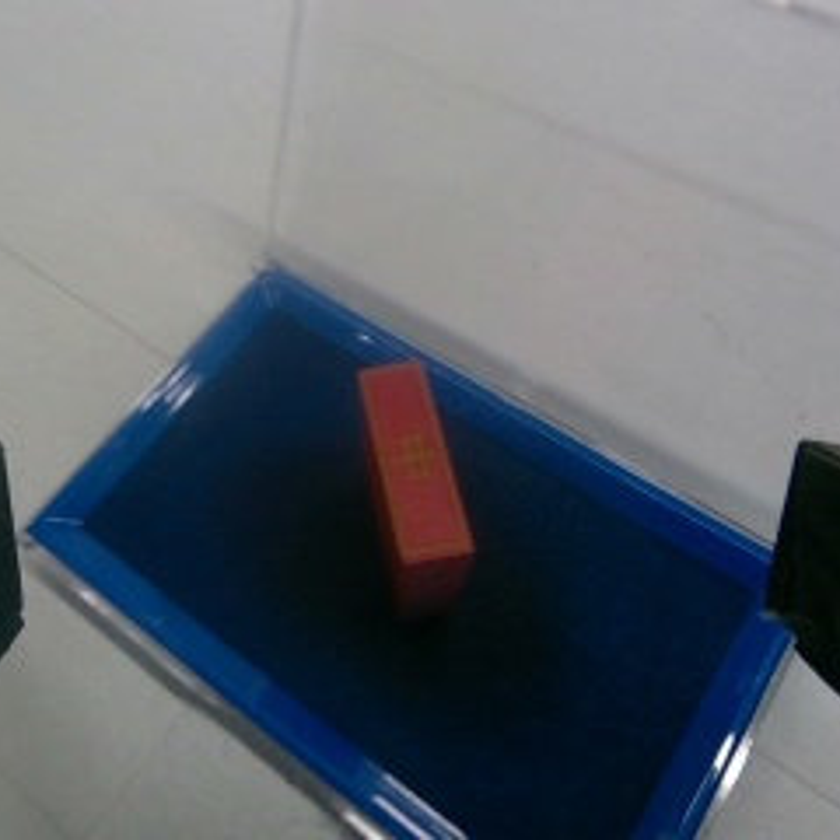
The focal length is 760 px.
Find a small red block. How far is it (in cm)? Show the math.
Pixel: (414, 484)
Edge pixels: (377, 495), (456, 480)
Apparent size = sqrt((456 - 377)^2 + (495 - 480)^2) = 80 px
Actual size: about 1.2 cm
Depth = focal length * actual size / apparent size = 760 * 1.2 / 80 = 11.4 cm
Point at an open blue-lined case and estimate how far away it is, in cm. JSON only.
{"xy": [316, 670], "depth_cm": 14.2}
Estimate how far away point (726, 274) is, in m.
0.190
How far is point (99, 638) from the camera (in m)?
0.163
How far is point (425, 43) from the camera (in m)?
0.238
